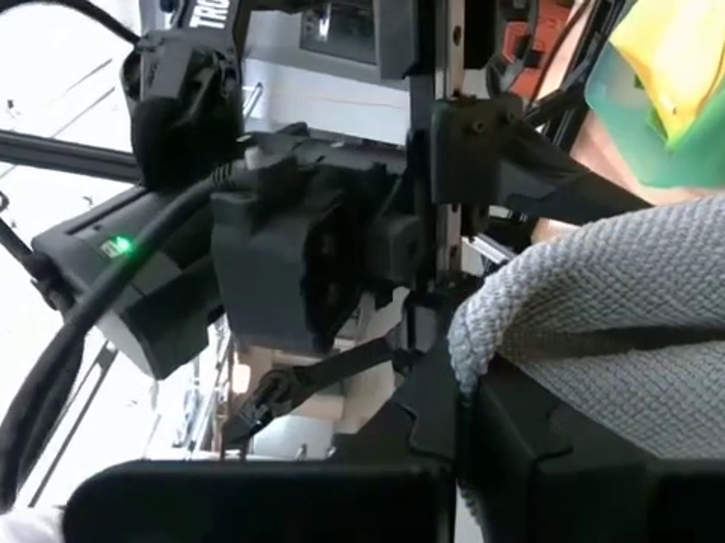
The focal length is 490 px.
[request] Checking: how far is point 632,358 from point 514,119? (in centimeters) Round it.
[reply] about 11 centimeters
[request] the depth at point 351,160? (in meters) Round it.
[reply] about 0.20 meters
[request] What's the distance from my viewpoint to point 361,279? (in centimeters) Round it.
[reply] about 19 centimeters
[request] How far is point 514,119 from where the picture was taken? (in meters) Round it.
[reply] about 0.18 meters
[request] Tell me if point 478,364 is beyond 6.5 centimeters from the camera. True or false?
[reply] true
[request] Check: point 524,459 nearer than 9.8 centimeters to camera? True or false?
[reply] true
